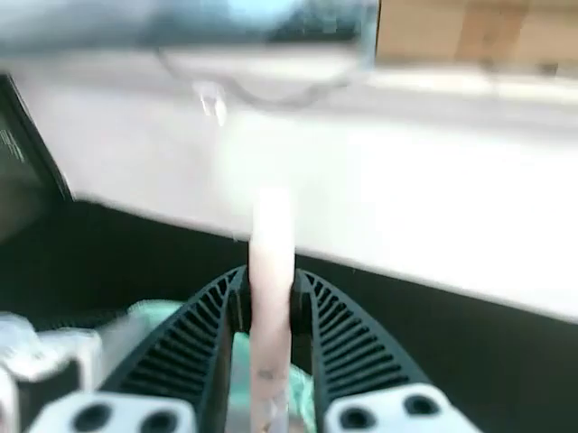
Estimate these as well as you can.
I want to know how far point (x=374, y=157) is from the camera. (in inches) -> 15.6in
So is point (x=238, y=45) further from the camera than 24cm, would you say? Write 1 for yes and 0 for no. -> 1
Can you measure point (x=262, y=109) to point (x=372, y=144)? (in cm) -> 11.7cm
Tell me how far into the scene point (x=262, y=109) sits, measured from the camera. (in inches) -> 16.2in
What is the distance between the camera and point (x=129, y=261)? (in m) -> 0.582m
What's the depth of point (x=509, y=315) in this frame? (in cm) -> 46.8cm
